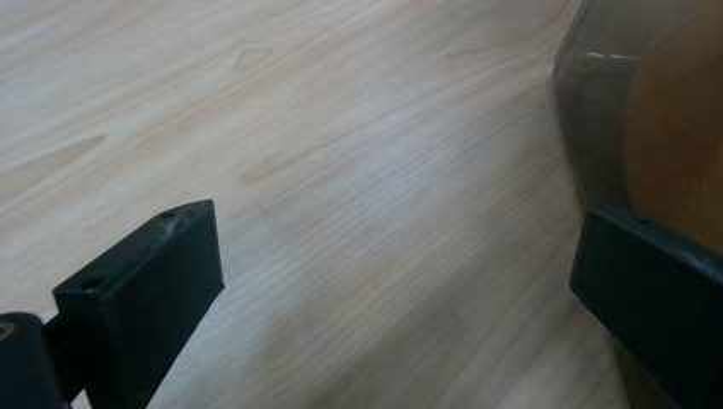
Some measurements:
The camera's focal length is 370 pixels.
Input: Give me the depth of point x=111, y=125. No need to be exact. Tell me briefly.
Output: Roughly 0.16m from the viewpoint.
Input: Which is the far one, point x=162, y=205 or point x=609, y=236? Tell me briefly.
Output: I'd go with point x=162, y=205.
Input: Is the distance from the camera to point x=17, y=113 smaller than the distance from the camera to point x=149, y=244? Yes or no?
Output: no
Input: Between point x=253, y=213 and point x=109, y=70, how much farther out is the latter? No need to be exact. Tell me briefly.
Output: By about 0.03m.
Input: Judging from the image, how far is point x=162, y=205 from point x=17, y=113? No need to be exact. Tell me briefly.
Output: They're about 0.08m apart.
